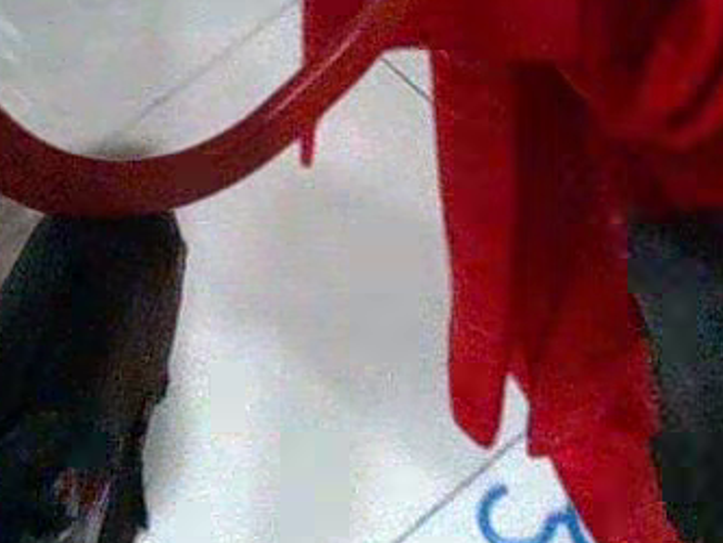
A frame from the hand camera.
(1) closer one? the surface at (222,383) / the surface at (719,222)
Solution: surface at (719,222)
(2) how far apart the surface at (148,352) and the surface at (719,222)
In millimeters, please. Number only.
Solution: 60
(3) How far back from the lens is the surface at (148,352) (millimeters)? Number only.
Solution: 86
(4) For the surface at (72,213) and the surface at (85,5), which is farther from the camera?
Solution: surface at (85,5)
